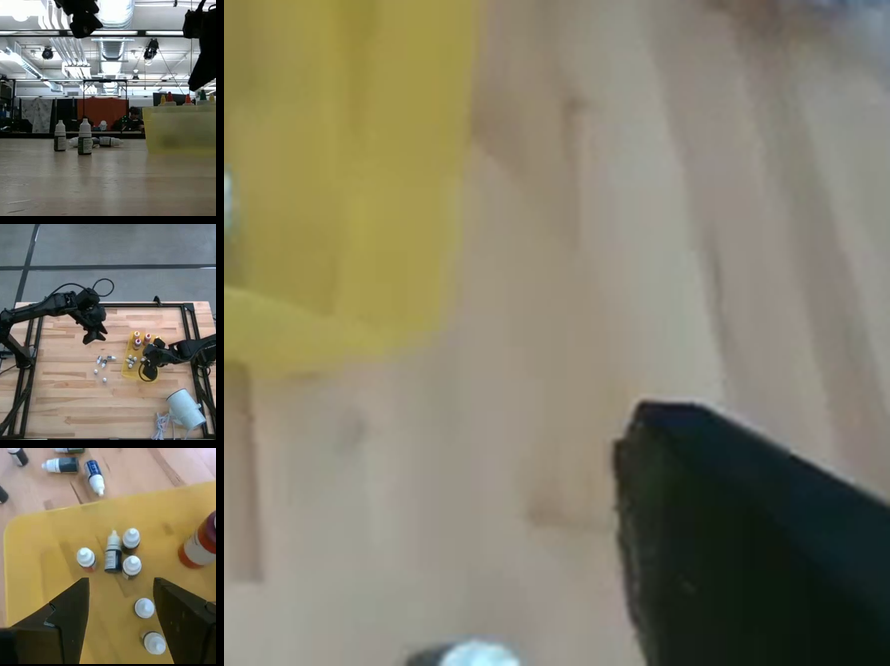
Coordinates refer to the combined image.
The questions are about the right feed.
Determine whether the point at 685,492 or the point at 302,129 is closer to the camera. Reply in plain English.
Depth-wise, of the point at 685,492 and the point at 302,129, the nearer is the point at 685,492.
what depth is the point at 556,489 at
Answer in millimetres. Reply in plain English.
The estimated depth of the point at 556,489 from the camera is 434 mm.
Is the camera more than 920 mm away from the point at 496,564?
No
Camera distance of the point at 425,368, in millimetres? Reply in plain English.
The estimated depth of the point at 425,368 from the camera is 422 mm.
The point at 685,492 and the point at 556,489: distance, in millimetres? Reply in plain English.
As the crow flies, the point at 685,492 to the point at 556,489 is 340 mm.
Is the separation between the point at 540,89 and the camera under 400 mm?
No
camera to the point at 421,1 distance pls
Answer in millimetres. Reply in plain English.
Looking through the camera, the point at 421,1 is about 434 mm away.
How far are the point at 496,564 and the point at 425,368 from each other, in millimetres? Reply in plain English.
The estimated distance from the point at 425,368 to the point at 496,564 is 65 mm.
